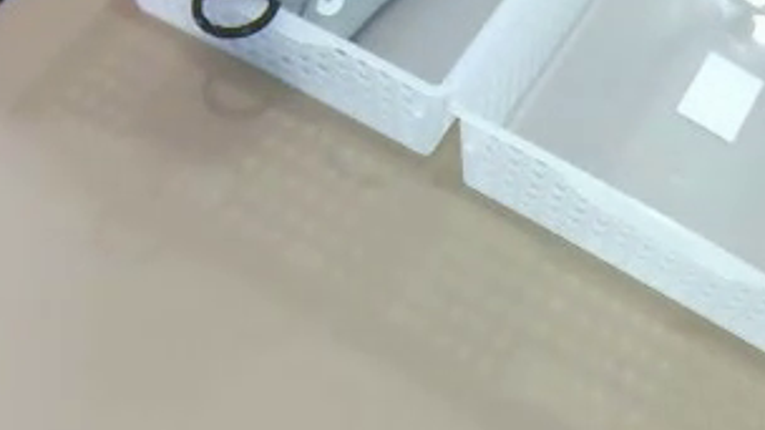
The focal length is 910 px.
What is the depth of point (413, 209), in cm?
44.7
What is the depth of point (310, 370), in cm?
41.4
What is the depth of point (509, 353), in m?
0.427
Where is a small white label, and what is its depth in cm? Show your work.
Position in the image: (720, 94)
Opposite edges: (692, 80), (749, 113)
Size in pixels = sqrt((749 - 692)^2 + (113 - 80)^2) = 66 px
True size ≈ 3.7 cm
Distance = focal length * true size / size in pixels = 910 * 3.7 / 66 = 51.0 cm
